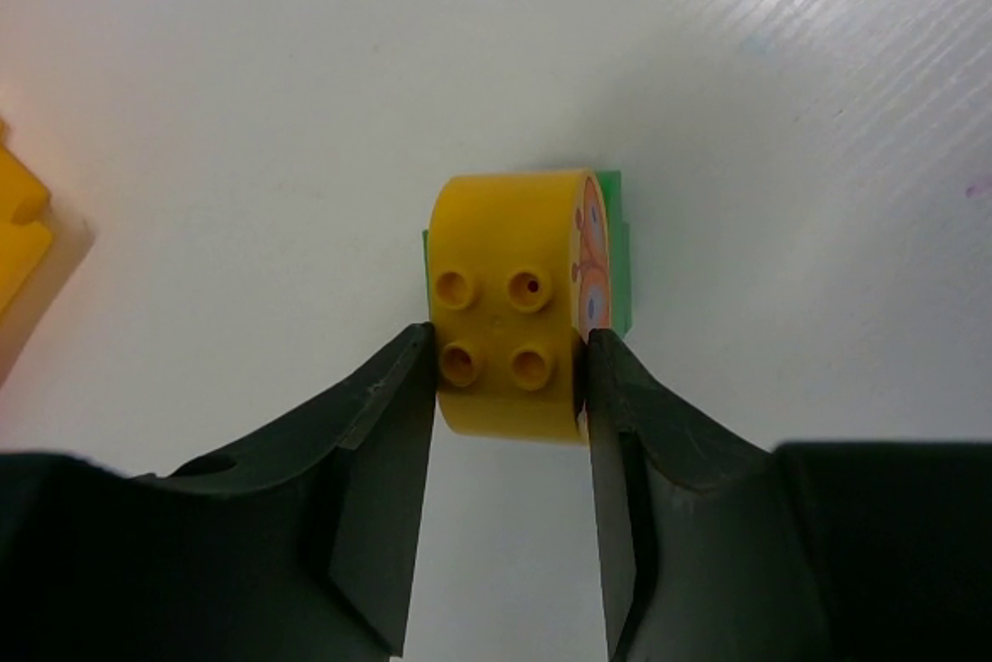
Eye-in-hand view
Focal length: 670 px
Taken left-right from the claw, the yellow curved lego at (518,240) is located 0.2cm to the right.
The yellow curved lego at (518,240) lies ahead of the gripper tips, along the gripper axis, by 0.9cm.
Right now, the long yellow lego at (17,240) is 18.7cm from the gripper tips.
